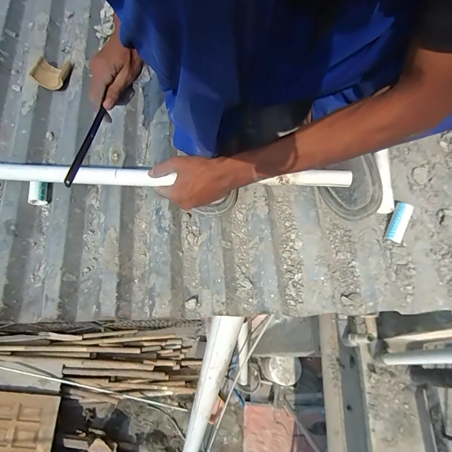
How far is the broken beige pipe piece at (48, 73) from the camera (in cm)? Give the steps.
Edges: (34, 64), (66, 79)
True size: about 6.9 cm
Apparent size = sqrt((66 - 34)^2 + (79 - 64)^2) = 35 px
Focal length: about 300 px
Distance = focal length * true size / apparent size = 300 * 6.9 / 35 = 59.1 cm
